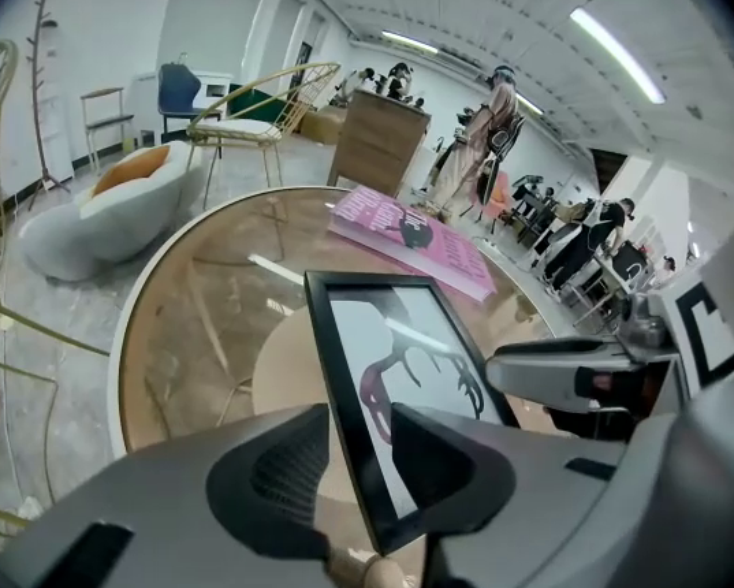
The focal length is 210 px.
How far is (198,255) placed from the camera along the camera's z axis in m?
0.169

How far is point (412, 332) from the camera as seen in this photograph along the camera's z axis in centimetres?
17.5

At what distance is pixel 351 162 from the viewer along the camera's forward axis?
1167 millimetres

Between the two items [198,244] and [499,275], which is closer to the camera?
[198,244]

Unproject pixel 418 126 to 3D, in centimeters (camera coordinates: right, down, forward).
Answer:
(29.6, -93.2, 96.1)

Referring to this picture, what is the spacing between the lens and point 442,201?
5.724 ft

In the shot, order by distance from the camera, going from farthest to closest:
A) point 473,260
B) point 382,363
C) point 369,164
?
point 369,164 → point 473,260 → point 382,363

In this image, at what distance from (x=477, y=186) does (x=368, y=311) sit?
1.919 metres

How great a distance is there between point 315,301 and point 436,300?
0.131m

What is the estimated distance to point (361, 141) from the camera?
1078 mm

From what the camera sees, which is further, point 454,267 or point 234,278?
point 454,267

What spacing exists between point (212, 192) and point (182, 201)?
0.548 metres

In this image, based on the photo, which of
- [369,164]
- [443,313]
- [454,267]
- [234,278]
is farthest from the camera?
[369,164]

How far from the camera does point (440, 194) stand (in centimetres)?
171.5

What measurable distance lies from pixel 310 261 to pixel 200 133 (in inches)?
24.19

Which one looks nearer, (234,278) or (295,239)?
(234,278)

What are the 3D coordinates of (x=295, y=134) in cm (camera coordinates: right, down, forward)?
(-114.4, -266.2, 283.9)

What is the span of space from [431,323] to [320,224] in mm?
193

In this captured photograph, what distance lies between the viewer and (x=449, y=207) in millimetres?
1842

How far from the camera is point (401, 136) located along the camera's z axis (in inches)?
40.02

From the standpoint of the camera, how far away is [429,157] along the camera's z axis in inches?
93.34

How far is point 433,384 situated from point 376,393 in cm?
5.0

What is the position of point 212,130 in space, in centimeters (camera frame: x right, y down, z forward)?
(-40.5, -44.5, 38.6)
